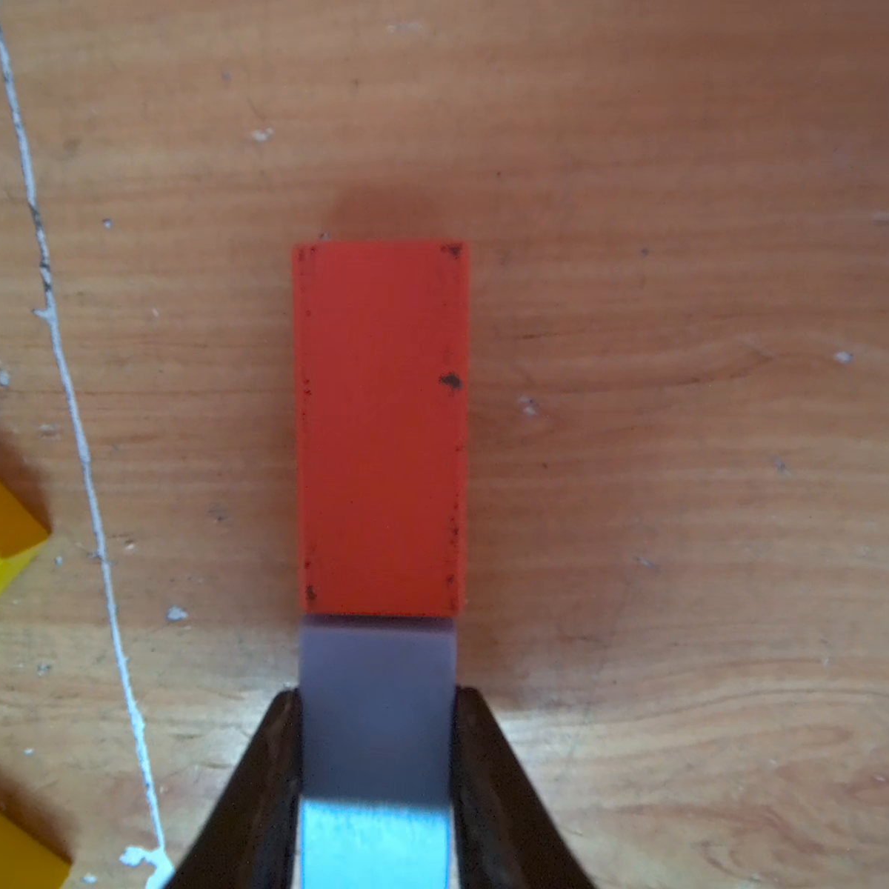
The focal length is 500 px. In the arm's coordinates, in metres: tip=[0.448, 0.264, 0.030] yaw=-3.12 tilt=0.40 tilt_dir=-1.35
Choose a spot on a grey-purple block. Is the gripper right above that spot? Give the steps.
Grey-purple block: pixel (376, 664)
Going straight down, the gripper lands at: (382, 717)
Gap right in the image ≈ 0.000 m
Gap up in the image ≈ 0.014 m
Image right, in the arm's axes = (cos(yaw), sin(yaw)) = (cos(-3.12), sin(-3.12)) = (-1.000, -0.022)
Image up, in the arm's axes = (-sin(yaw), cos(yaw)) = (0.022, -1.000)
Move = gap right × image right + gap up × image up = 0.000 × (-1.000, -0.022) + 0.014 × (0.022, -1.000) = (0.000, -0.014) m
Goal = tip + move = (0.448, 0.264) + (0.000, -0.014) = (0.448, 0.250) m
Distance to move = √(0.000² + (-0.014)²) = 0.014 m
Lined up (within 0.02 m)? 0.014 < 0.02, so yes
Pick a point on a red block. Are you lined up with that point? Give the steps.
Red block: pixel (381, 294)
Going straight down, the gripper lands at: (382, 717)
Gap right in the image ≈ 0.001 m
Gap up in the image ≈ 0.073 m
Image right, in the arm's axes = (cos(yaw), sin(yaw)) = (cos(-3.12), sin(-3.12)) = (-1.000, -0.022)
Image up, in the arm's axes = (-sin(yaw), cos(yaw)) = (0.022, -1.000)
Move = gap right × image right + gap up × image up = 0.001 × (-1.000, -0.022) + 0.073 × (0.022, -1.000) = (0.001, -0.073) m
Goal = tip + move = (0.448, 0.264) + (0.001, -0.073) = (0.449, 0.191) m
Distance to move = √(0.001² + (-0.073)²) = 0.073 m
Lined up (within 0.02 m)? 0.073 ≥ 0.02, so no
